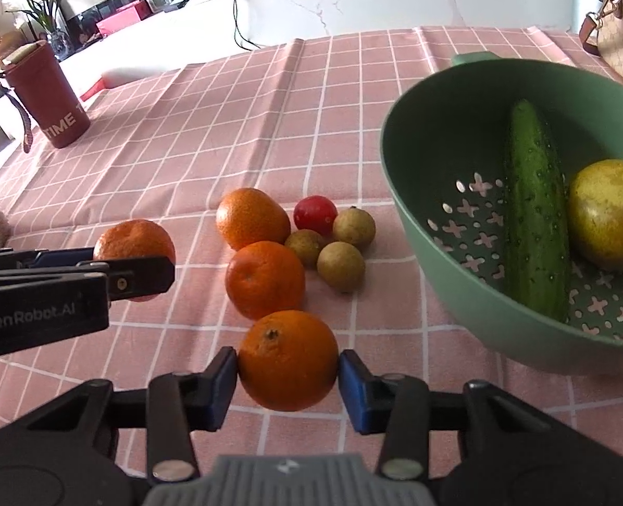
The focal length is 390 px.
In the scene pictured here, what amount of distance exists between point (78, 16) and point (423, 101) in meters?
2.309

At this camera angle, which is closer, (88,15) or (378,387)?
(378,387)

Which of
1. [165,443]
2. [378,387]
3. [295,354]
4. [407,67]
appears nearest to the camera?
[165,443]

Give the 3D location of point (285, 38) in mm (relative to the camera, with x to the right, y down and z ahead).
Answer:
(-102, -927, 1503)

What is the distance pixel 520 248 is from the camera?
0.562 ft

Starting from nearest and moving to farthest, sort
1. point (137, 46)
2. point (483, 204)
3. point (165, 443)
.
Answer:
point (165, 443) < point (483, 204) < point (137, 46)

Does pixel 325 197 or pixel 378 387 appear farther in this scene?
pixel 325 197

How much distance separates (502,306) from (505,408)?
40 mm

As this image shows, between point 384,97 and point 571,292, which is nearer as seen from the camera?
point 571,292

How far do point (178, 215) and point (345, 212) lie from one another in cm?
14.1

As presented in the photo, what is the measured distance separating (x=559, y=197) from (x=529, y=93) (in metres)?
0.080

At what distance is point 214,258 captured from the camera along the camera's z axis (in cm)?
25.5

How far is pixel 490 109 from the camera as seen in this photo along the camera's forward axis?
0.214 m

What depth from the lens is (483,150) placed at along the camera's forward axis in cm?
23.0

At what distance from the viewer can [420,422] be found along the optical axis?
0.233ft

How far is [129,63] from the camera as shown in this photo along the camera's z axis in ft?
5.237

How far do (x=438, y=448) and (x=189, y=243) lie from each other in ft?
0.686

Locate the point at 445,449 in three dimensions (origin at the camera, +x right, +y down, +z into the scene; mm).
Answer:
(58, 82, 143)

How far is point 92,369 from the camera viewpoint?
0.711 ft

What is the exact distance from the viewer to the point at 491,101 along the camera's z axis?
0.212 metres

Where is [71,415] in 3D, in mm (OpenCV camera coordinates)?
(-52, 35, 68)

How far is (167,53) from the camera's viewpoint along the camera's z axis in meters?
1.560

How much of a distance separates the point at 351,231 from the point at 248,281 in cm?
6.5
